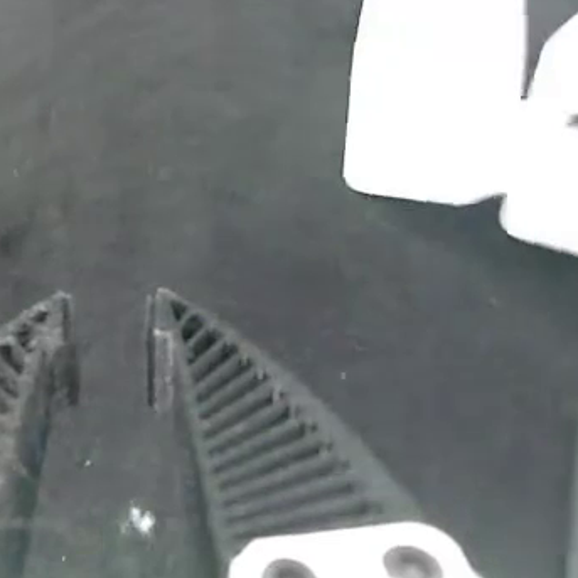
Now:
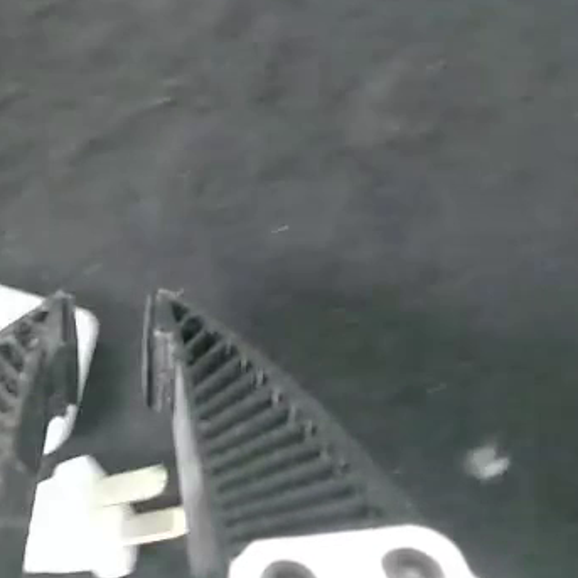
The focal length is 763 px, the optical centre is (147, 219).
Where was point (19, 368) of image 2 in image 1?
on the gripper
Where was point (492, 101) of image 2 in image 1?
[72, 197]
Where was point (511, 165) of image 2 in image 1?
[101, 248]
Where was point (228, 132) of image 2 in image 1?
out of view
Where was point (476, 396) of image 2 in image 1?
[121, 464]
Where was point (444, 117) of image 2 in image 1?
[35, 222]
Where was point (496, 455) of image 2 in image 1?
[151, 513]
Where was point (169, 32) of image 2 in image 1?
out of view
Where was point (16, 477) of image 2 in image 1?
on the gripper
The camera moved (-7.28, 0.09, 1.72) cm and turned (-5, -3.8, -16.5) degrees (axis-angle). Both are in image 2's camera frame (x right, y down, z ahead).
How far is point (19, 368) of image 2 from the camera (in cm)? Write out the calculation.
Match in image 1: it moves with the camera, so can't triangulate
Estimated depth ≈ 11.0 cm
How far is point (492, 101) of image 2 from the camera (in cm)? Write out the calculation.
Match in image 1: (72, 197)
Lens distortion: small
Corrected for the turn = (72, 197) rotated by (5, 3.8, 16.5) degrees = (141, 118)
Parallax in x = 141 − 492 = -351 px
Pixels from centre = 141 − 147 = -6 px
Depth = (focal length × move right − pixels from centre × move ahead) / parallax = (763 × (-7.28) − (-6) × 1.72) / (-351) = (-5554.64 − (-10.32)) / (-351) = -5544.32 / (-351) = 15.8 cm
